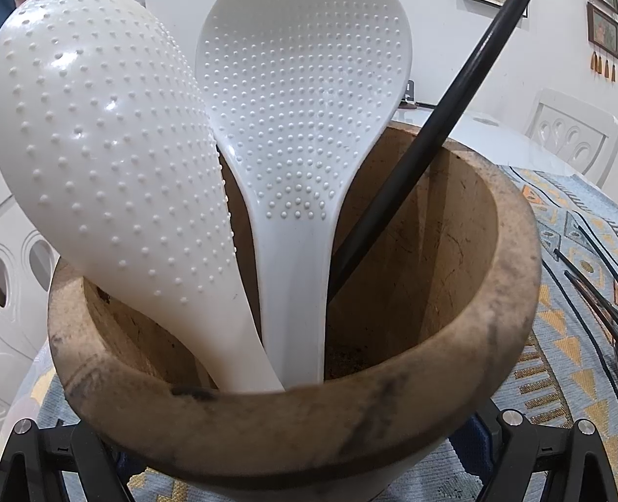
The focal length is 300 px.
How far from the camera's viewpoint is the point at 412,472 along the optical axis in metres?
0.09

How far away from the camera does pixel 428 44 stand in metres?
0.71

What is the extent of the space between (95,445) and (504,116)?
119.2 cm

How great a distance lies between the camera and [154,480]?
9.2 cm

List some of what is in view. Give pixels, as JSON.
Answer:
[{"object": "wooden holder", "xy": [354, 413]}]

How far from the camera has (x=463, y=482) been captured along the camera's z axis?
86mm

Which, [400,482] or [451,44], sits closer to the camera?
[400,482]

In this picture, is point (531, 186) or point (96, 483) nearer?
point (96, 483)

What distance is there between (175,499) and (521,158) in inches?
24.73

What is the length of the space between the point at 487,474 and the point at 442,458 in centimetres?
5.3

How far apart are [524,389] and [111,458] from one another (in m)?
0.18

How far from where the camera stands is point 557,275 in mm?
180

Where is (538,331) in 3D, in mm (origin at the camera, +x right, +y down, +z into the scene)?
(144, 47, 144)

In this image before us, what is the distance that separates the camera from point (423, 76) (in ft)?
2.57

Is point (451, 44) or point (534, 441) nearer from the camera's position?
point (534, 441)

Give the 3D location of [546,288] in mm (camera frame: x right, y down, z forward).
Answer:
(176, 25, 171)

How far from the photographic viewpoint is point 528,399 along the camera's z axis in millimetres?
111

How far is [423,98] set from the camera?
830mm
